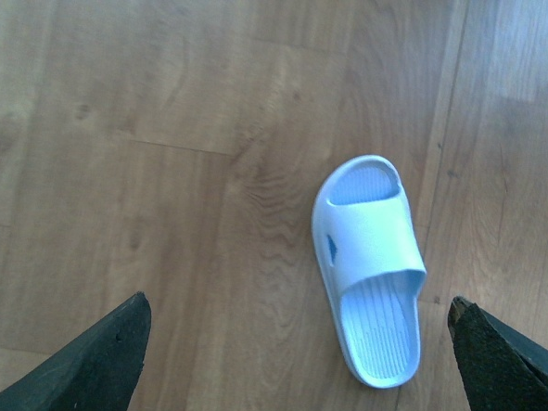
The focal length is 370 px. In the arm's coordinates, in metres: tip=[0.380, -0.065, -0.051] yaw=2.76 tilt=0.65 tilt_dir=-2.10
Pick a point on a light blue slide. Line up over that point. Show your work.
Light blue slide: at (372, 268)
Going straight down, the gripper lands at: (234, 278)
Gap right in the picture ≈ 0.122 m
Gap up in the picture ≈ 0.012 m
Picture right, in the arm's axes = (cos(yaw), sin(yaw)) = (cos(2.76), sin(2.76)) = (-0.928, 0.372)
Picture up, in the arm's axes = (-sin(yaw), cos(yaw)) = (-0.372, -0.928)
Move = gap right × picture right + gap up × picture up = 0.122 × (-0.928, 0.372) + 0.012 × (-0.372, -0.928) = (-0.118, 0.034) m
New position = tip + move = (0.380, -0.065) + (-0.118, 0.034) = (0.262, -0.031) m
Distance to move = √((-0.118)² + 0.034²) = 0.123 m
Lined up already (within 0.02 m)? 0.123 ≥ 0.02, so no
